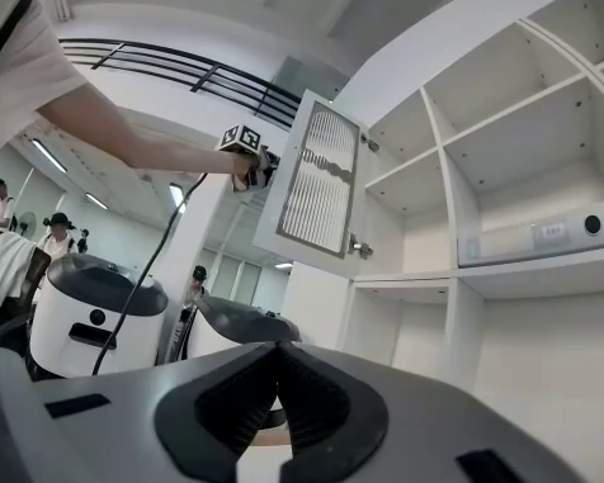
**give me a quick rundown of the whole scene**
A wrist or hand-held camera looks past a dark gripper at a white shelving unit with a cabinet door swung out on its hinges. A person's arm reaches in from the left, holding a device with a black-and-white marker cube near the door. Behind that are bulky white machines with dark tops, a few people, ceiling lights and a black railing above.

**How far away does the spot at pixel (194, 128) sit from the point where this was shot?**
approximately 142.6 cm

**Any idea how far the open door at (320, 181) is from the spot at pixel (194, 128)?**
approximately 157.7 cm

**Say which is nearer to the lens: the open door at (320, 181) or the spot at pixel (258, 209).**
the open door at (320, 181)

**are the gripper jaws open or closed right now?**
The tips are together, so it looks closed or nearly closed.

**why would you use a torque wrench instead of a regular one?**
It lets you tighten a fastener to a set torque, so you don't over- or under-tighten it.

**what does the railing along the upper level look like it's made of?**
Black-painted metal

